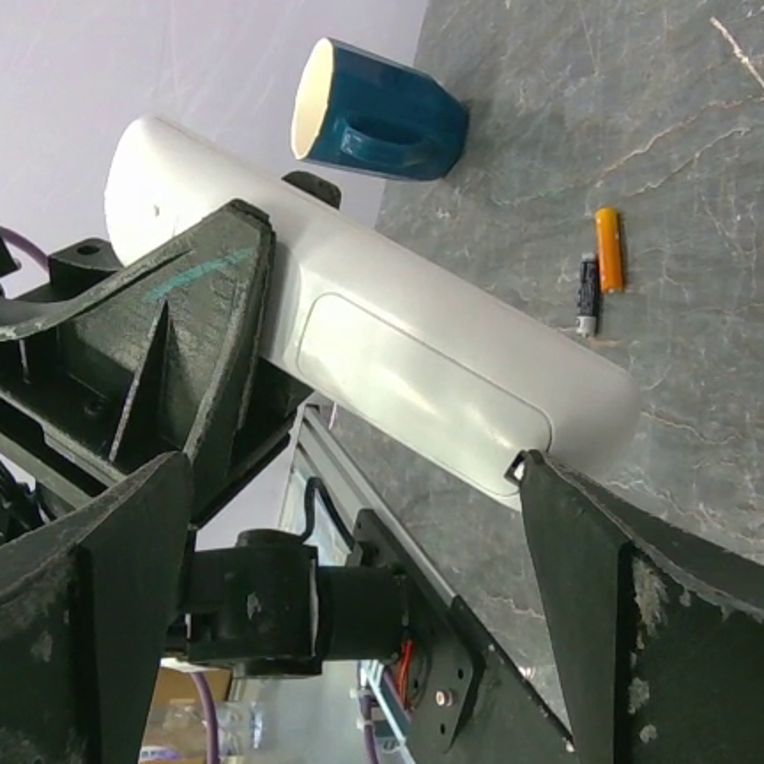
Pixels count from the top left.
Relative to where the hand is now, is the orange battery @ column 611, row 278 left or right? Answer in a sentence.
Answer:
With the gripper as reference, the orange battery @ column 611, row 278 sits to the right.
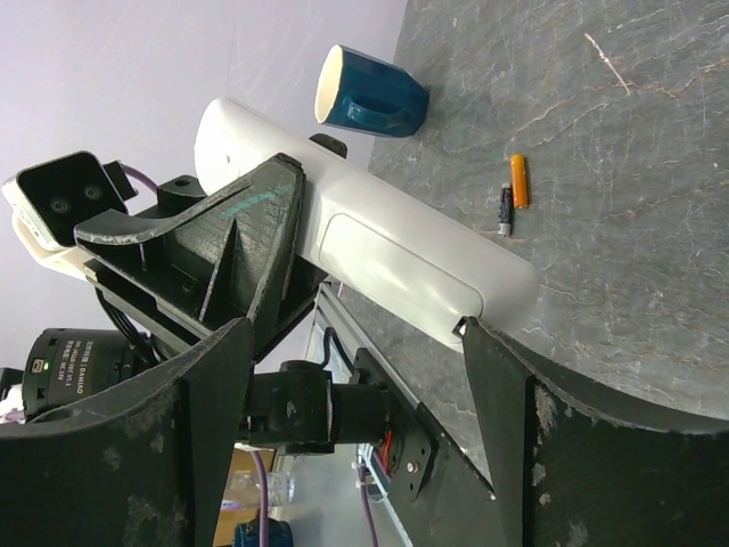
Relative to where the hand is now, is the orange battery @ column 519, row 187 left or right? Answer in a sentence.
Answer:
With the gripper as reference, the orange battery @ column 519, row 187 sits to the right.
